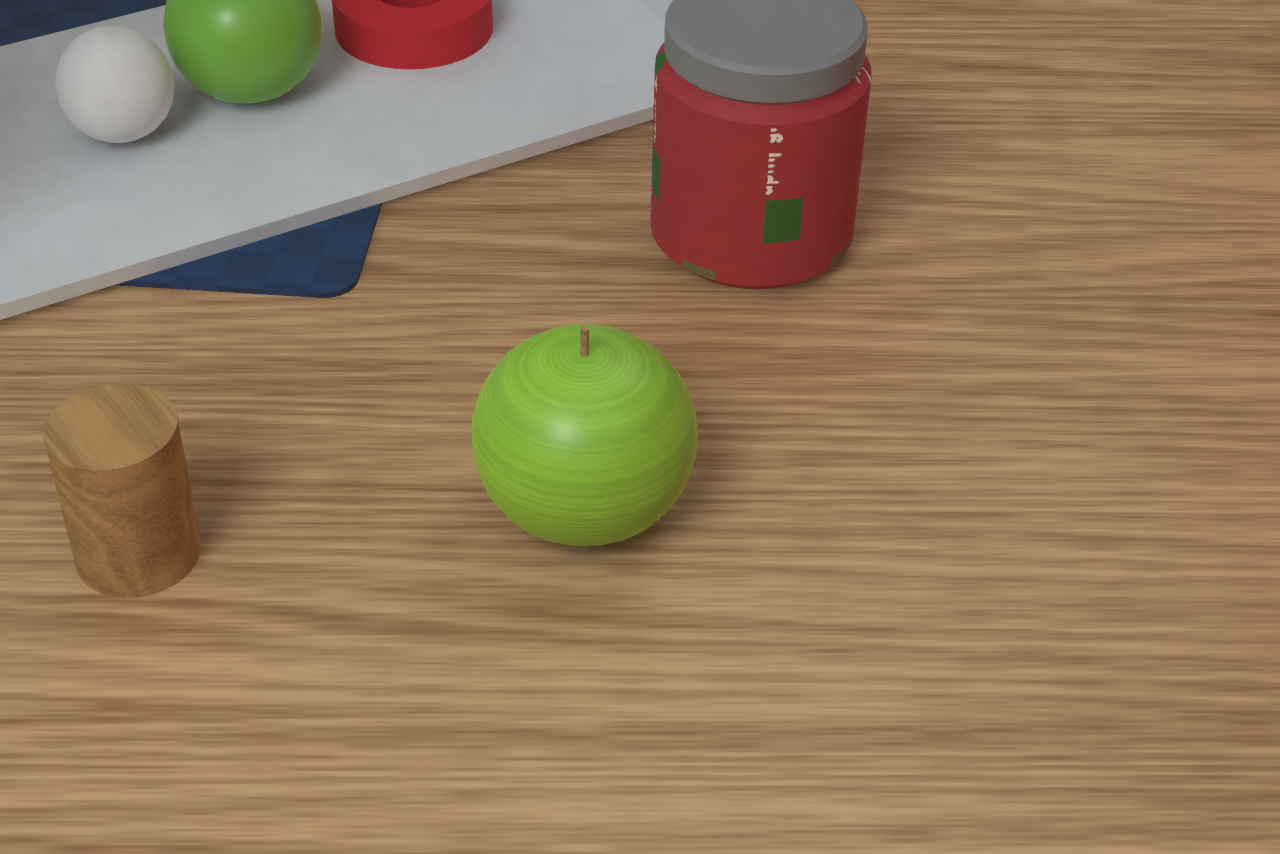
Operator: Can you tell how far the jar seen at (758, 137) is from the camera, in metres? Roughly is fine. Digits only.
Robot: 0.67
Operator: Can you tell how far the ball seen at (114, 84) is from the camera, in metres? Roughly is fine. Digits only.
Robot: 0.74
Operator: depth from camera for the cylinder seen at (123, 489)
Report lengths in metres. Roughly is fine. Digits only.
Robot: 0.56
Operator: If I'm looking through this camera, how far away is the surface at (951, 615), in metres? Roughly is fine. Digits only.
Robot: 0.59
Operator: What distance separates the surface at (56, 25) from the camera, in metres? Roughly is fine. Digits only.
Robot: 0.85
